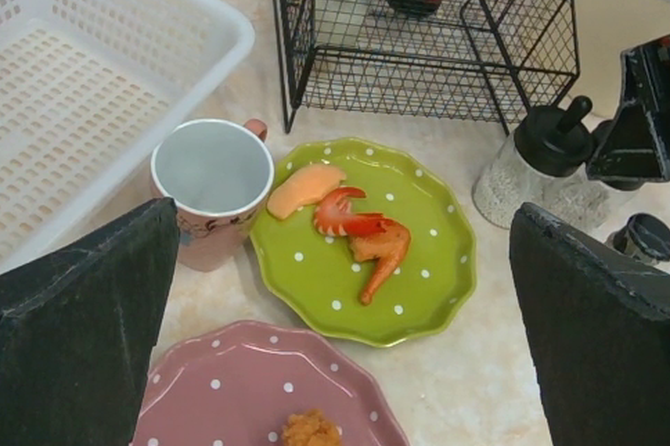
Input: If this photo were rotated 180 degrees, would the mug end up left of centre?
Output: No
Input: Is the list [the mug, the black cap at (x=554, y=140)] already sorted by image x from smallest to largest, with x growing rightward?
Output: Yes
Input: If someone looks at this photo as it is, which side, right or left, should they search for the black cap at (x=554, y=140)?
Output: Right
